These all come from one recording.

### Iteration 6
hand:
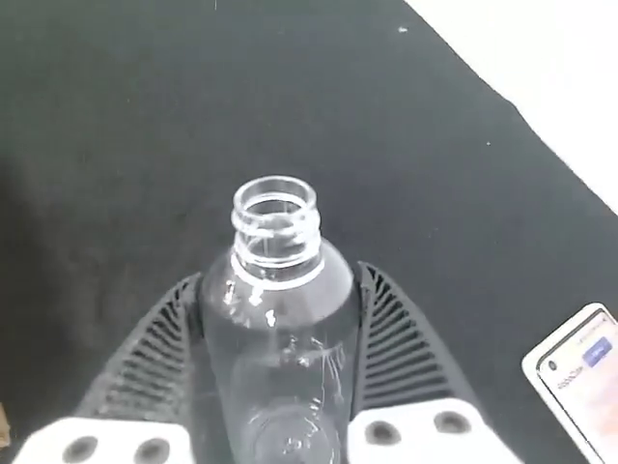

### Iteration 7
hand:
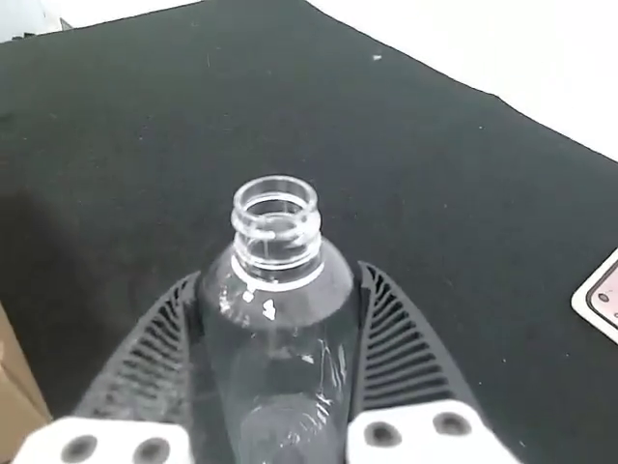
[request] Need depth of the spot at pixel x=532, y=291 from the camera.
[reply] 8.7 in
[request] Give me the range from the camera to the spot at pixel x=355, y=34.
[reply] 15.1 in
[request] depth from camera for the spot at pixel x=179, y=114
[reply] 11.3 in
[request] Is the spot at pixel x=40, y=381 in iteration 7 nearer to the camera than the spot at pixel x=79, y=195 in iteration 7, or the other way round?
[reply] the spot at pixel x=40, y=381 in iteration 7
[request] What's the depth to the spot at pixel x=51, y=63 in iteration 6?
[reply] 9.9 in
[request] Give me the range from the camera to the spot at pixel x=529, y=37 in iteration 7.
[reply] 13.7 in
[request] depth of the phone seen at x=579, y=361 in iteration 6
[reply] 9.5 in
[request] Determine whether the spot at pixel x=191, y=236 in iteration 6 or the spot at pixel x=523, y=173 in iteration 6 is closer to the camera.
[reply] the spot at pixel x=191, y=236 in iteration 6
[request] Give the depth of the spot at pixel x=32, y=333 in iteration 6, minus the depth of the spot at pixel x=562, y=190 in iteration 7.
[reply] -3.4 in
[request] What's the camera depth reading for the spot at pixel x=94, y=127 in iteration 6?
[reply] 9.4 in
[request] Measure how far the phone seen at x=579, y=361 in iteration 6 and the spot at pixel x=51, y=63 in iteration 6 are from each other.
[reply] 13.4 in
